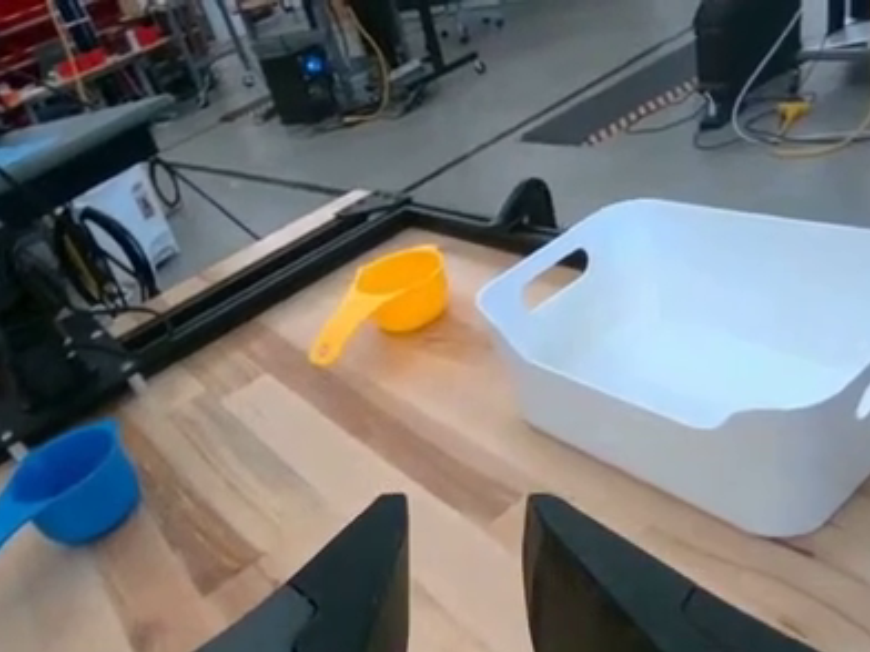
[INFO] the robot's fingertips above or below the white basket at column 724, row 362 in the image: below
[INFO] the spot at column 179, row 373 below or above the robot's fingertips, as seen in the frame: above
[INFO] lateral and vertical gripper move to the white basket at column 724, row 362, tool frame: right by 7.0 in, down by 2.7 in
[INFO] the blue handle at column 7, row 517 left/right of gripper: left
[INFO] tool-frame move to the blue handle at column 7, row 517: left by 9.9 in, down by 6.3 in, forward by 11.3 in
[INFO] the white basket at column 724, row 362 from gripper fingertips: 14.3 in
